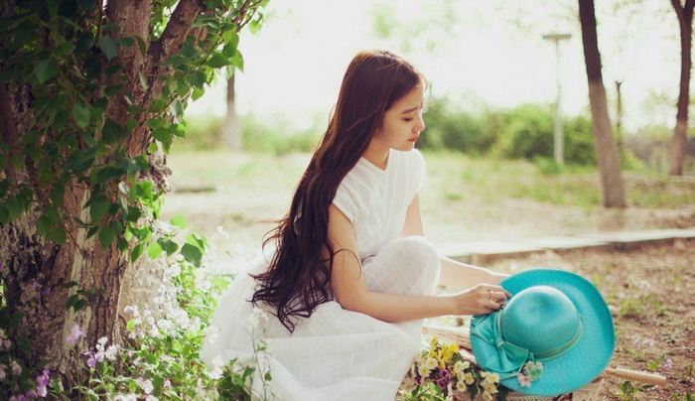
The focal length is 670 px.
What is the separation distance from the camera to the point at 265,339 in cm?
211

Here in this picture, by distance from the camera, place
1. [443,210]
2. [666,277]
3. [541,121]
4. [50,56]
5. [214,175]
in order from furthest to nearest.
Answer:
1. [541,121]
2. [214,175]
3. [443,210]
4. [666,277]
5. [50,56]

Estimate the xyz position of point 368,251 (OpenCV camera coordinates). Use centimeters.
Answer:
(7, 18, 233)

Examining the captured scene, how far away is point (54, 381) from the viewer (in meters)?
1.97

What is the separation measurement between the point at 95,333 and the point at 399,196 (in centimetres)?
113

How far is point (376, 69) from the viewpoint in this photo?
84.7 inches

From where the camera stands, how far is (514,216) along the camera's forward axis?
7.19 metres

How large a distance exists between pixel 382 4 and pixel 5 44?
54.4ft

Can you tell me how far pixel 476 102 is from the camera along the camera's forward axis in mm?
14664

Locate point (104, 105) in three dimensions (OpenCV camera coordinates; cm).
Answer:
(-64, -25, 179)

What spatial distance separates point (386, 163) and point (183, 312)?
88 cm

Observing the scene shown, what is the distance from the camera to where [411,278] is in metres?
2.15

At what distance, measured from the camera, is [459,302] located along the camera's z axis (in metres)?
2.07

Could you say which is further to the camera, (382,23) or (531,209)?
(382,23)

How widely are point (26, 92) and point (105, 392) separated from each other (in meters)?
0.97

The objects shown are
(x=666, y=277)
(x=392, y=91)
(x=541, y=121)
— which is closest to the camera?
(x=392, y=91)

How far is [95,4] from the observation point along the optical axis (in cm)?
173

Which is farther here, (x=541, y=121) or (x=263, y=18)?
(x=541, y=121)

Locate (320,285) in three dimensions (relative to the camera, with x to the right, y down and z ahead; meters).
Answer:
(-0.09, 0.28, 2.19)

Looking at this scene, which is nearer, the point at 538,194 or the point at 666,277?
the point at 666,277

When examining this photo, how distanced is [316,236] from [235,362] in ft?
1.53

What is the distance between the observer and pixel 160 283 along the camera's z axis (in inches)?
105

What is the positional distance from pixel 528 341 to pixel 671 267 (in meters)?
3.33
